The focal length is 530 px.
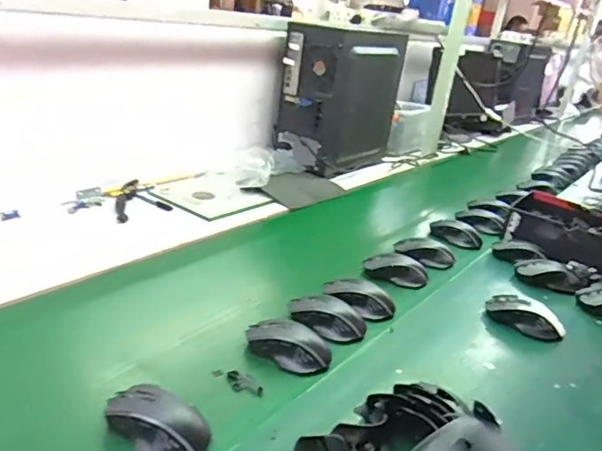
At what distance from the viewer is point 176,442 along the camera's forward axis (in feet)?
1.718

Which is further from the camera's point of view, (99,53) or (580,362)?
(99,53)

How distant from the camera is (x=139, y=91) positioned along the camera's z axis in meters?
1.222

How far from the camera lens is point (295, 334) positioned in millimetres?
695

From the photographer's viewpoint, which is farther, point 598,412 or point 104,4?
point 104,4

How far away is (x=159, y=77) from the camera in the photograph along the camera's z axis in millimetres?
1242

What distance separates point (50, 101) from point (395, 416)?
930 mm

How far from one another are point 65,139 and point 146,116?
0.206 meters

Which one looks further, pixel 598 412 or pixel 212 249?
pixel 212 249

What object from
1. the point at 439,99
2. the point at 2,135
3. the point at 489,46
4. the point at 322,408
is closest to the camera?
the point at 322,408

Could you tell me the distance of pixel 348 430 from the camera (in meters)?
0.524

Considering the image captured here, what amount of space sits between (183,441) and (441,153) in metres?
1.574

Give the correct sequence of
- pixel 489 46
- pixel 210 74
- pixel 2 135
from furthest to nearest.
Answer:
pixel 489 46, pixel 210 74, pixel 2 135

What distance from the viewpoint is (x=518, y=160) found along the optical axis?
231.4cm

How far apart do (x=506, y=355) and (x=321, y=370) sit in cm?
27.6

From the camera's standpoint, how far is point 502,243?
3.647 feet

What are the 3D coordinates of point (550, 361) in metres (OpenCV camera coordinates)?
(0.361, 0.198, 0.785)

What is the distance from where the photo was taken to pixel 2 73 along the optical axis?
3.206 feet

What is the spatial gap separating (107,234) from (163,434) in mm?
562

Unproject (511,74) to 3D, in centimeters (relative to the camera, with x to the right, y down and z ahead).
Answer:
(97.1, -70.1, 248.1)

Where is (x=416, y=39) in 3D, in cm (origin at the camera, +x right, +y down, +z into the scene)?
(39.1, -63.6, 181.1)

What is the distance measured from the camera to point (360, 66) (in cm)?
139.0

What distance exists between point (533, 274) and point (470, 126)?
137.5 cm
